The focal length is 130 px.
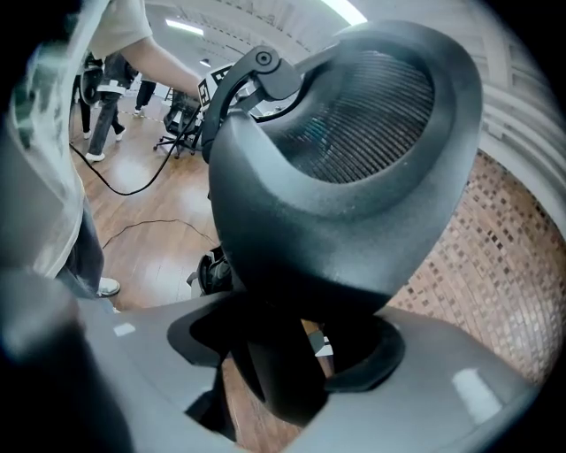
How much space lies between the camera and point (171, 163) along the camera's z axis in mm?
1428

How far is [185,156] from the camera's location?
172.7 cm

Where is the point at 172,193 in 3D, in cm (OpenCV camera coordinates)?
(-123.3, -36.2, 118.2)

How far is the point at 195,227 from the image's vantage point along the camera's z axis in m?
1.147

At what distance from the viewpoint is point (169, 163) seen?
140.5 cm

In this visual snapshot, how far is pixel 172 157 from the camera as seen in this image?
1501 millimetres

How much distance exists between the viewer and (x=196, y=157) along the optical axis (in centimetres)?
190.7

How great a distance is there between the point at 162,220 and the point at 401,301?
2131 mm

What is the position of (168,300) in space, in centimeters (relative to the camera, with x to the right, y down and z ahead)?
(-77.5, 49.4, 65.3)

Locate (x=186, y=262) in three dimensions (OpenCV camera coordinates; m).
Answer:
(-0.775, 0.283, 0.892)

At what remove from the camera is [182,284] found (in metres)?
0.776

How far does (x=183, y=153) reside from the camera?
173.6 centimetres

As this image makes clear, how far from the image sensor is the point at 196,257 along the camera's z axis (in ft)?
3.198
